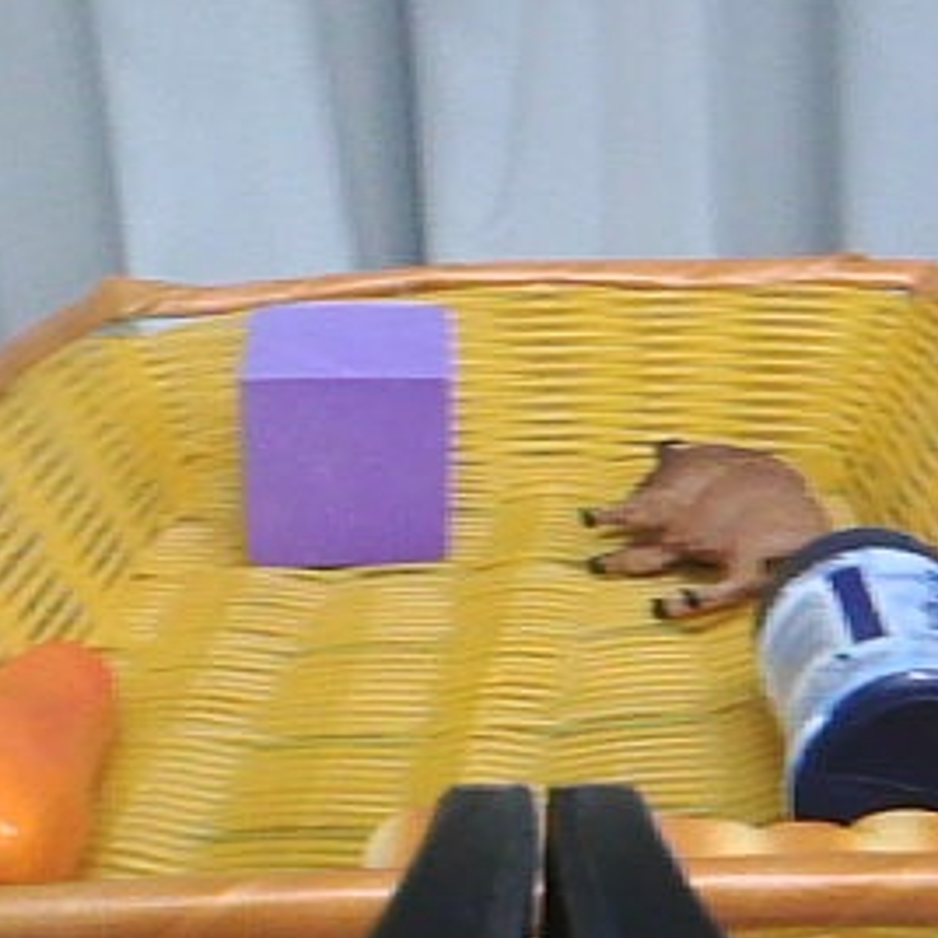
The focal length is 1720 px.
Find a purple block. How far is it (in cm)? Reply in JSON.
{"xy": [344, 383], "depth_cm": 47.5}
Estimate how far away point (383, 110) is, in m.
0.763
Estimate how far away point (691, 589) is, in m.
0.445
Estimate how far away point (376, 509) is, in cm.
49.3
